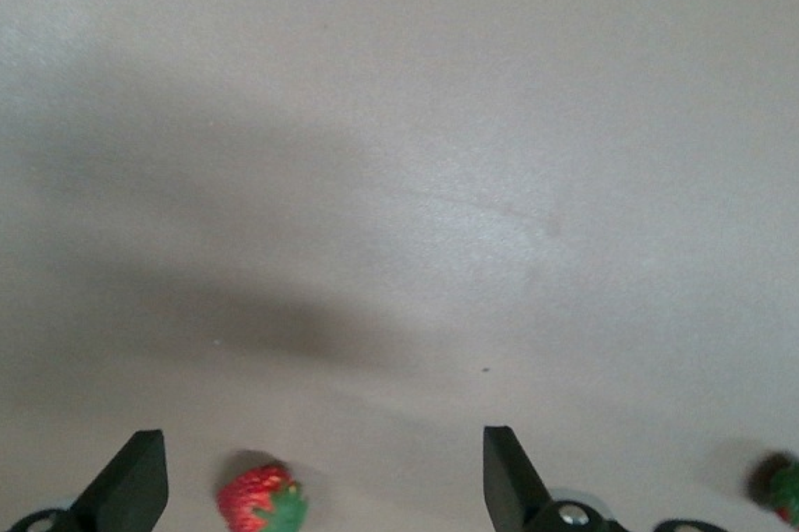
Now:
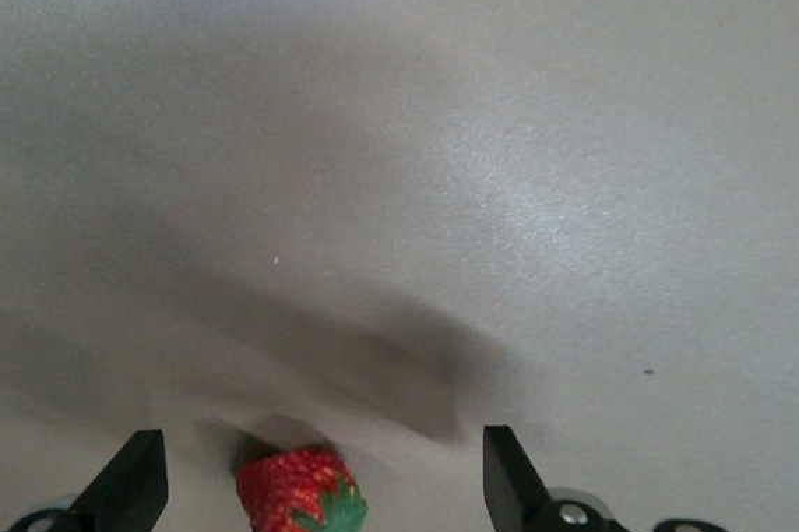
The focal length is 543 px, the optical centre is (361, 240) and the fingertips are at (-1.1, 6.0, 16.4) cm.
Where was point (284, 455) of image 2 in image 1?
[244, 475]
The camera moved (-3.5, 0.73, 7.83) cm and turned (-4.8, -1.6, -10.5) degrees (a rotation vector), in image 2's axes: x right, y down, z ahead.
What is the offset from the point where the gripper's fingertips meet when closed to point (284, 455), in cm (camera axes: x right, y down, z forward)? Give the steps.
Match in image 1: (244, 475)
Lens distortion: small
With the camera's turn undone = (244, 475) rotated by (4.8, 1.6, 10.5) degrees = (228, 399)
Parallax in x = 228 - 284 = -56 px
Pixels from centre = 228 - 361 = -133 px
Depth = (focal length × move right - pixels from centre × move ahead) / parallax = (543 × (-3.5) - (-133) × 7.83) / (-56) = (-1900.5 - (-1041.39)) / (-56) = -859.11 / (-56) = 15.3 cm
Right of the camera = (x - centre x) × depth / focal length = (284 - 361) × 15.3 / 543 = -2.2 cm
Down from the camera = (y - centre y) × depth / focal length = (455 - 240) × 15.3 / 543 = 6.1 cm
From the fingertips = (right, down, depth) - fingertips = (-2.2, 6.1, 15.3) - (-1.1, 6.0, 16.4) = (-1.1, 0.1, -1.1) cm
Would the fingertips close on that exact spot? yes
